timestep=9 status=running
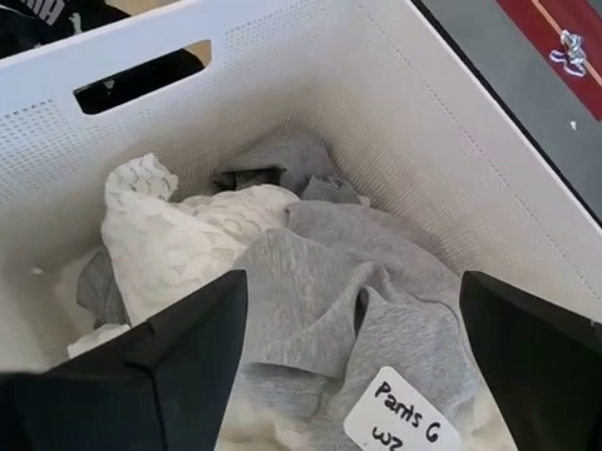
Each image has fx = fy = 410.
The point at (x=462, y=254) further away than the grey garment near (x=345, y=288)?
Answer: Yep
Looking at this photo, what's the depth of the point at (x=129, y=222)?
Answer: 257 mm
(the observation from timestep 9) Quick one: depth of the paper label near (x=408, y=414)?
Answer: 191 mm
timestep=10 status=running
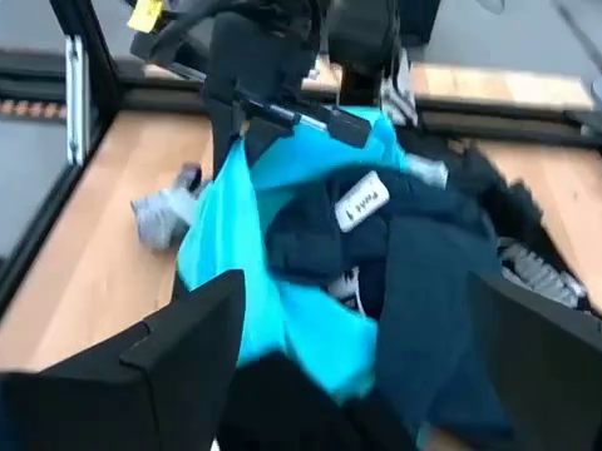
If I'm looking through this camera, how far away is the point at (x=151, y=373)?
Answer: 61 mm
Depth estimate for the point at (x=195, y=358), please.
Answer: 76 mm
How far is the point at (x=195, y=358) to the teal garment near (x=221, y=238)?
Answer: 248 mm
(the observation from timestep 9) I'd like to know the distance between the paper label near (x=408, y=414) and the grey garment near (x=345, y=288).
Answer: 69 mm
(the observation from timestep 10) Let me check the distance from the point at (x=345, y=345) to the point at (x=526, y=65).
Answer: 2500 mm
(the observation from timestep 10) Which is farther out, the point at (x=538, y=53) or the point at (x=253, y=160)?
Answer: The point at (x=538, y=53)
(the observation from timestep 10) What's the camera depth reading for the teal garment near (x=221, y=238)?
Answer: 319 mm
